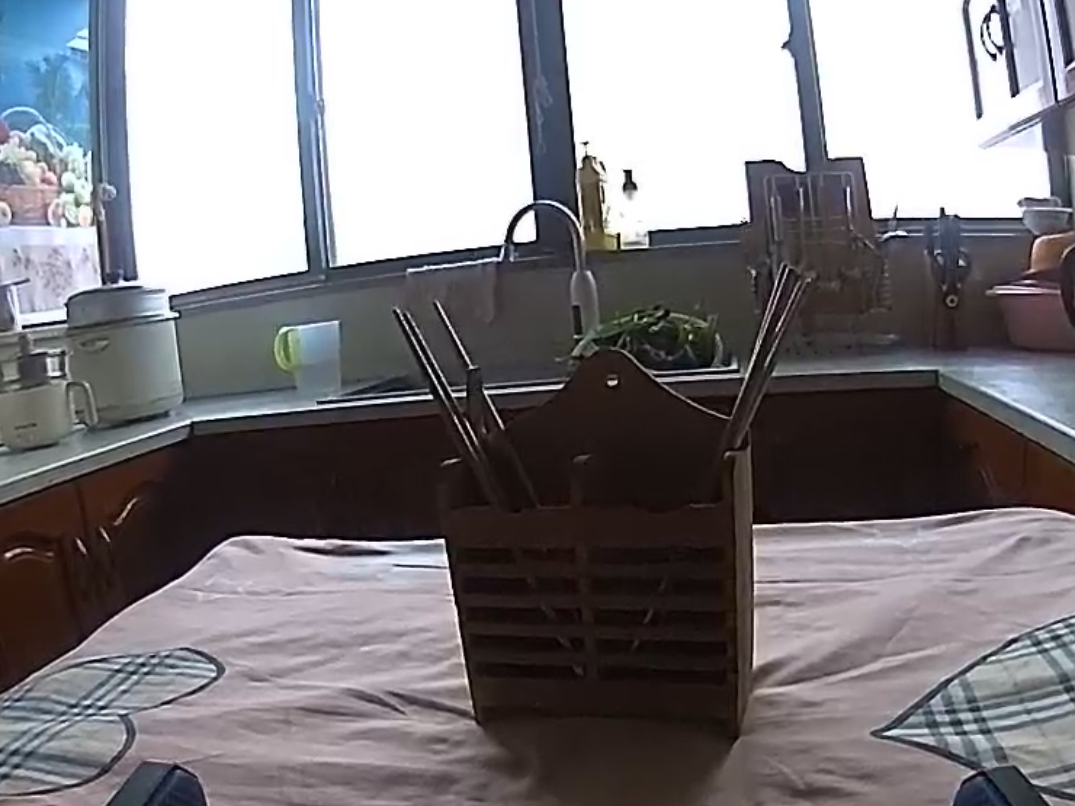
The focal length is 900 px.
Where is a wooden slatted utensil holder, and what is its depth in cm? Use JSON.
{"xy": [606, 603], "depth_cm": 42.8}
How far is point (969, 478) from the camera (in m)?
1.246
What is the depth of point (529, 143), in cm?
217.5
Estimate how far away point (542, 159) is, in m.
2.164
